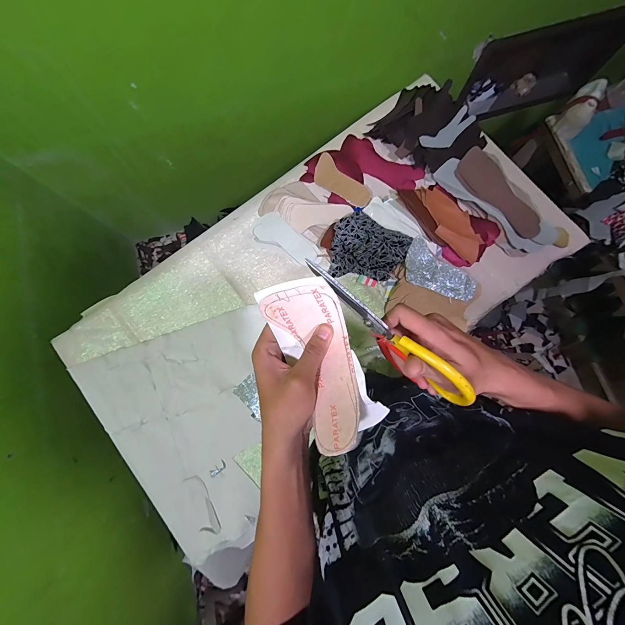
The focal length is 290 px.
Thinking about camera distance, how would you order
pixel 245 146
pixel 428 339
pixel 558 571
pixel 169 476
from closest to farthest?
1. pixel 558 571
2. pixel 428 339
3. pixel 169 476
4. pixel 245 146

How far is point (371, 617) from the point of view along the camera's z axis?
211 mm

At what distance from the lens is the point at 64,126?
0.858 metres

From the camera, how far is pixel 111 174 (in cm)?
111.0

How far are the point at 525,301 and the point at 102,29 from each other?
72.63 inches

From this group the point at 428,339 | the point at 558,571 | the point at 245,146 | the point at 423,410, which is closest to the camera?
the point at 558,571

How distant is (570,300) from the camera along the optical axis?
1.205 metres

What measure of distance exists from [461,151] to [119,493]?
145.9cm

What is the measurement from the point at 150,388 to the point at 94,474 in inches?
20.48

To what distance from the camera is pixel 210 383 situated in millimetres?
699

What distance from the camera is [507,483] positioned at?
24.3 cm

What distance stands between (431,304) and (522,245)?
0.273m

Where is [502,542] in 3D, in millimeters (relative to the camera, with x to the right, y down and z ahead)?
(132, 160, 204)

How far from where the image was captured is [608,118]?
85.7 centimetres

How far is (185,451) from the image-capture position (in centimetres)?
67.6

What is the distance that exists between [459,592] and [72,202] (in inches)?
61.06

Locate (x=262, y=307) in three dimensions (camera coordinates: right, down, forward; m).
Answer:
(-0.049, -0.005, 0.288)

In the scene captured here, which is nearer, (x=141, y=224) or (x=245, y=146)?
(x=245, y=146)

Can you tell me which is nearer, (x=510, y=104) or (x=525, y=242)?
(x=525, y=242)

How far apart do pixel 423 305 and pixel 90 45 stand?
1007 mm

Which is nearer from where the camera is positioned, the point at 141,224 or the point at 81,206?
the point at 81,206

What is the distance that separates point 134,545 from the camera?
971 mm

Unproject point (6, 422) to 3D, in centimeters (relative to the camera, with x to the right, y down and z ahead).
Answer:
(-77.0, 27.8, 74.2)
